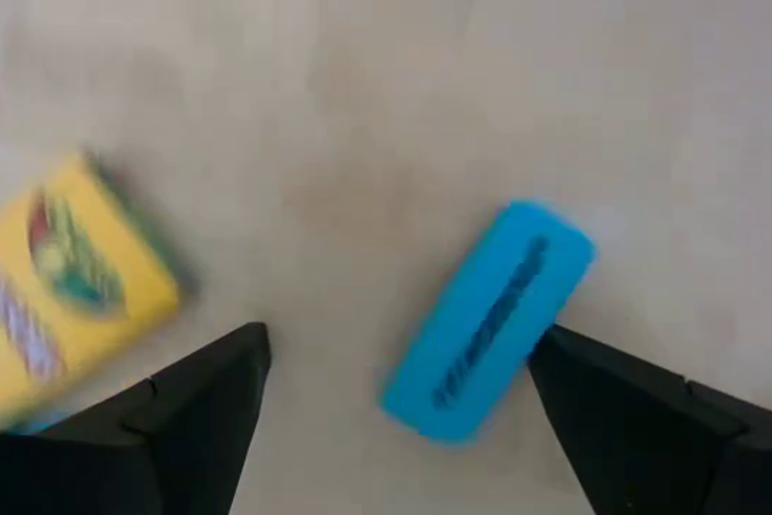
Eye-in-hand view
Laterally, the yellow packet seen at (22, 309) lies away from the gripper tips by 8.2 cm to the left.
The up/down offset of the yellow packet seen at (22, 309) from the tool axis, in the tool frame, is 1.1 cm up.
